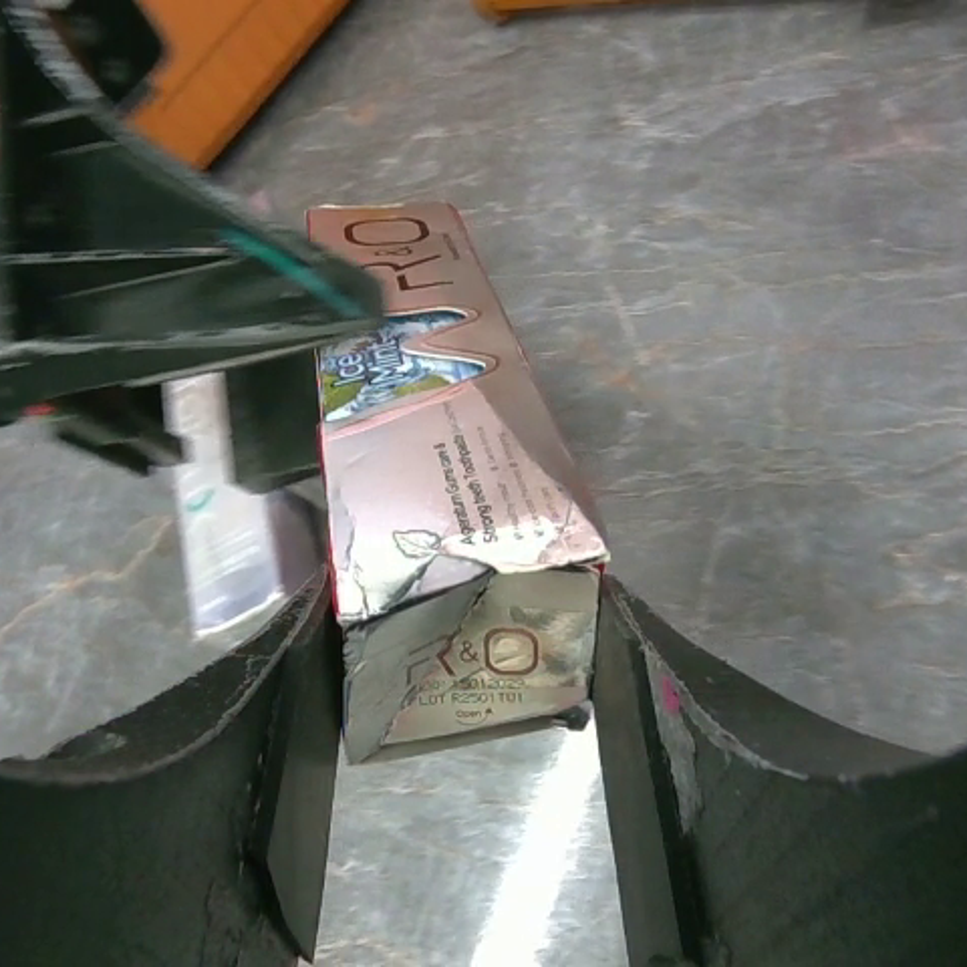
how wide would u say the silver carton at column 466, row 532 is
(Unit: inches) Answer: 1.7 inches
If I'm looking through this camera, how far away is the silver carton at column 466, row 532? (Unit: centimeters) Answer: 12.9 centimeters
